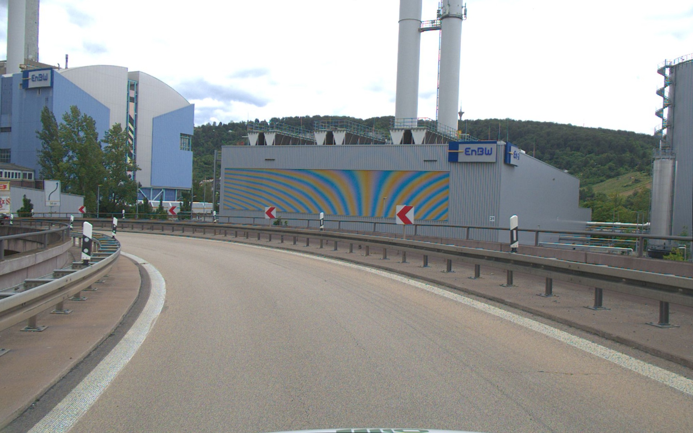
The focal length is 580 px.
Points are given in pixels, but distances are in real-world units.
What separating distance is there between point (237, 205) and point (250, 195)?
234 centimetres

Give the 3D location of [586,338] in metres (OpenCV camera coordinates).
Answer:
(2.75, 1.40, 6.84)

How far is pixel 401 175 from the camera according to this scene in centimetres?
6358

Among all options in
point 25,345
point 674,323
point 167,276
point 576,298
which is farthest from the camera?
point 167,276

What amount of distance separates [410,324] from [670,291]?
10.4 feet

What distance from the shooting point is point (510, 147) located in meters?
59.6

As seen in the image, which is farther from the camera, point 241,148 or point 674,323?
point 241,148

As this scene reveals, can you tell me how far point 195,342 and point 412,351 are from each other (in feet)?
8.64

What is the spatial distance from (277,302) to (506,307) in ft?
12.7

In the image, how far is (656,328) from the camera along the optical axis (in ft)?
23.0

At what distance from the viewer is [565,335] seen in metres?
7.05

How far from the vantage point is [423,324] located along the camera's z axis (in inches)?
309

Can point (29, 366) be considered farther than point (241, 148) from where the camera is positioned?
No

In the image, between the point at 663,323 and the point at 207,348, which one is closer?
the point at 207,348

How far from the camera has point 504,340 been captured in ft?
22.7

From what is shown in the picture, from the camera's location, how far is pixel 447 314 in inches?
339

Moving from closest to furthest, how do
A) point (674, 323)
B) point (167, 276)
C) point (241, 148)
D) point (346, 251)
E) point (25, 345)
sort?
1. point (25, 345)
2. point (674, 323)
3. point (167, 276)
4. point (346, 251)
5. point (241, 148)

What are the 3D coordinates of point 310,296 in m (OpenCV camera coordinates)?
(-0.78, 1.48, 10.81)

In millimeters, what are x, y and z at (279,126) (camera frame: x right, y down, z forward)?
(-9200, -10414, 73287)

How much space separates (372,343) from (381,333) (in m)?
0.49

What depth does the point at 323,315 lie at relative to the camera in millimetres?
8783

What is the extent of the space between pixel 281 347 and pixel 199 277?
828 cm

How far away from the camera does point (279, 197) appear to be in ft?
233
